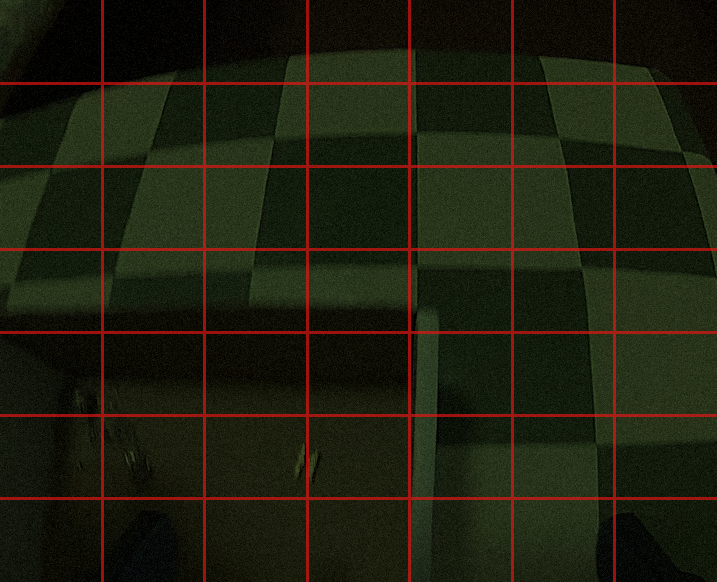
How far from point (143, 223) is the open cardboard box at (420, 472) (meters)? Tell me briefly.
Roughly 0.202 m.
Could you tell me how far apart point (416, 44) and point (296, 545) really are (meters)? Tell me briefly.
It comes to 0.938 m.
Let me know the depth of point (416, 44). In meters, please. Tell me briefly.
Close to 0.927 m.
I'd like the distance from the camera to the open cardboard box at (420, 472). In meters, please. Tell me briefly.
Maybe 0.131 m.
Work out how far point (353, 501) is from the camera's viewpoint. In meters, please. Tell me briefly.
That's 0.194 m.
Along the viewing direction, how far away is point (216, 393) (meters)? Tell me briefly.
The depth is 0.219 m.
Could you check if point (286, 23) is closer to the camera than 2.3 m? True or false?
True
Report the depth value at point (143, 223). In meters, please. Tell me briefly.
About 0.263 m from the camera.
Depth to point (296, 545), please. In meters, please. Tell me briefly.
The depth is 0.189 m.
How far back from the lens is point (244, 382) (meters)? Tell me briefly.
Somewhere near 0.219 m.
